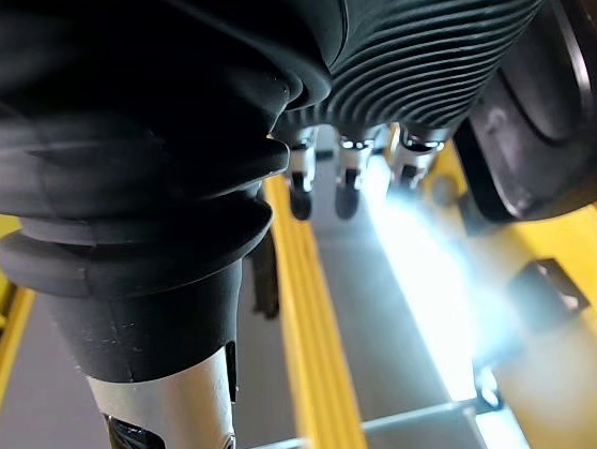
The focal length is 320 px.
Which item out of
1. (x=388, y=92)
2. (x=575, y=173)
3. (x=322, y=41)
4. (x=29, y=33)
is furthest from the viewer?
(x=575, y=173)

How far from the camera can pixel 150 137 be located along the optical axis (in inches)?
1.98

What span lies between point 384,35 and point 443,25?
0.013 meters

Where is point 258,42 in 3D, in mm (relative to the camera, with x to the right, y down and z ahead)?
(-6, -29, 55)

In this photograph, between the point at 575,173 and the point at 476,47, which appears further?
the point at 575,173

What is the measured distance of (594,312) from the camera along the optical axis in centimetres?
46.8

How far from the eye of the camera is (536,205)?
0.796ft

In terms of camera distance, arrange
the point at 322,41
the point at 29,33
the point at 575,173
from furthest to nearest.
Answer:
the point at 575,173
the point at 322,41
the point at 29,33

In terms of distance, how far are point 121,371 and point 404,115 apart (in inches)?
4.11

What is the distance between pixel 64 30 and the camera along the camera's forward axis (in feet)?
0.134

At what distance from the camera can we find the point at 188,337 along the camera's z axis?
0.217 ft

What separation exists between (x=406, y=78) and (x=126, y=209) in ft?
0.262

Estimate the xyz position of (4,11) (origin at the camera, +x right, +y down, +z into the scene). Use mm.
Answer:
(-33, -24, 37)

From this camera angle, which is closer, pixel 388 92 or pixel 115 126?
pixel 115 126

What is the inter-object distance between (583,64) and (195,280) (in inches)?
9.65

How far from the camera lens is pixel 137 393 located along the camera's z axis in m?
0.068

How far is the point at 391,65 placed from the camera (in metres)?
0.088

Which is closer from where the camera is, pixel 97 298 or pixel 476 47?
pixel 97 298

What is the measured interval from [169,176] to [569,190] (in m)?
0.258

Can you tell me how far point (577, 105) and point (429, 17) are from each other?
190 millimetres

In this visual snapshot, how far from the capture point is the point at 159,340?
63 mm

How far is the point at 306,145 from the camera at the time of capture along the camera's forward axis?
0.148 m

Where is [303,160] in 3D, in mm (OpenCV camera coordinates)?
(2, -31, 160)
